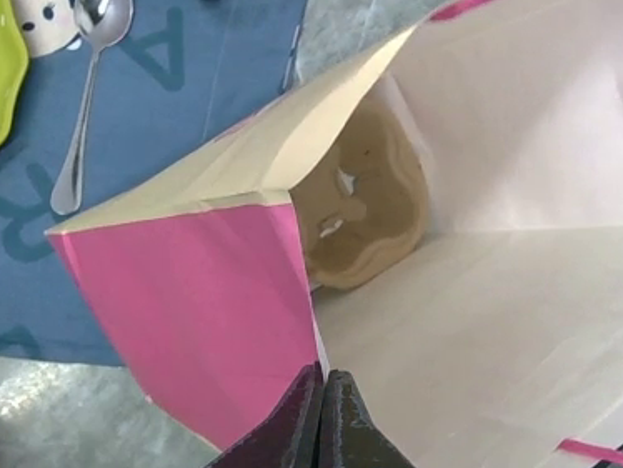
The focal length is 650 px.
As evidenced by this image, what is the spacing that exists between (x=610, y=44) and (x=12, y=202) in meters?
0.35

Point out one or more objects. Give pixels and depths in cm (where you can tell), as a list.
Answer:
- paper bag (592, 235)
- pulp carrier (360, 209): 41.2 cm

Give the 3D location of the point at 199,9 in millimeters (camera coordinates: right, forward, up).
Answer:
(-77, 479, 155)

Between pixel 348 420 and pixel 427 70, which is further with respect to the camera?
pixel 427 70

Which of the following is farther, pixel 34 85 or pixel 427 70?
pixel 34 85

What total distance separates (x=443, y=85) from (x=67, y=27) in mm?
260

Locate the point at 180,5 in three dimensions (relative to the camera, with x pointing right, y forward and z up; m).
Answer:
(-0.090, 0.477, 0.157)

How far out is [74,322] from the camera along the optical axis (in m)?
0.41

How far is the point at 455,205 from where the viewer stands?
1.255 feet

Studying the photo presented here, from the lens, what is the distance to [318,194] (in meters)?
0.41

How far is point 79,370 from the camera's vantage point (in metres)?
0.41

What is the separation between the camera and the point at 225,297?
0.17 meters

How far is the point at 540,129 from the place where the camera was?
0.32 metres

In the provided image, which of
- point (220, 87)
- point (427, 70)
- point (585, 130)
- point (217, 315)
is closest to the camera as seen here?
point (217, 315)

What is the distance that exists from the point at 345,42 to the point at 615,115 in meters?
0.26

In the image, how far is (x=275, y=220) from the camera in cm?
13.2

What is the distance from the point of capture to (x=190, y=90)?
462mm

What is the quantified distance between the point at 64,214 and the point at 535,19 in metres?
0.30
